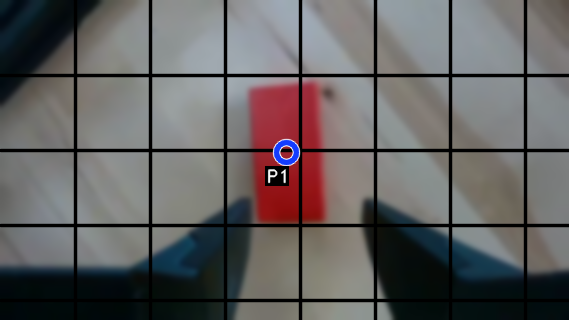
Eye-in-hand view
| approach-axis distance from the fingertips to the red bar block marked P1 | 2.3 centimeters |
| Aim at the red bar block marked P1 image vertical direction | up |
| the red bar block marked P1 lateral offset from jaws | left 1.0 centimeters |
